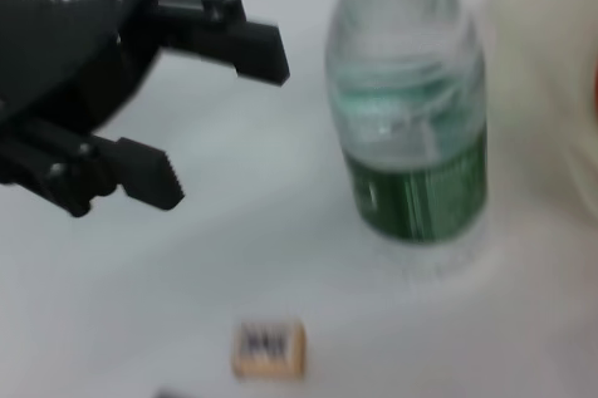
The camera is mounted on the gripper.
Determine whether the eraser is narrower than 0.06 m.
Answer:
Yes.
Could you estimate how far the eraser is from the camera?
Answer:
0.348 m.
